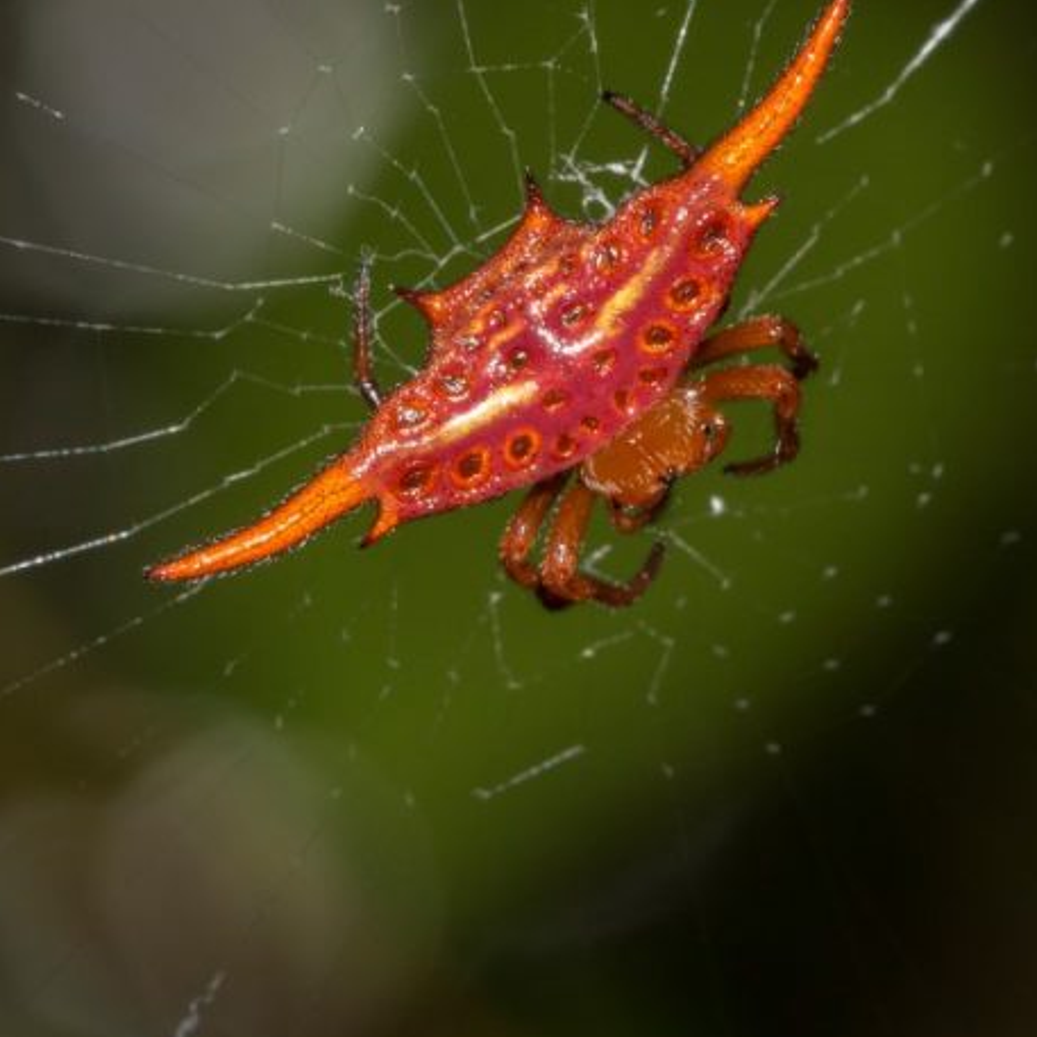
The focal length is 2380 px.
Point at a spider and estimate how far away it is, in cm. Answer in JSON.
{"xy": [575, 368], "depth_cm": 4.8}
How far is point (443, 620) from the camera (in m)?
0.052
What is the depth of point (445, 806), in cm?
5.4
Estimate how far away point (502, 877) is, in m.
0.055
